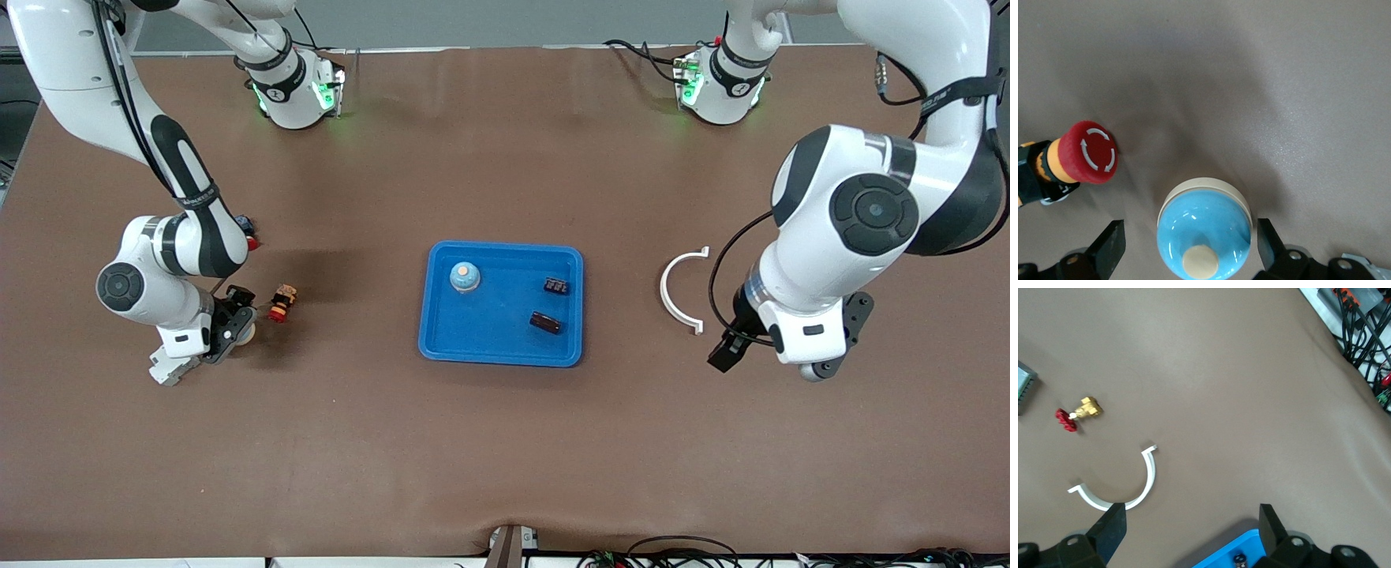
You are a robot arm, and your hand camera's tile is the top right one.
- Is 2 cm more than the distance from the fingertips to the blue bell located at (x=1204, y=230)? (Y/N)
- N
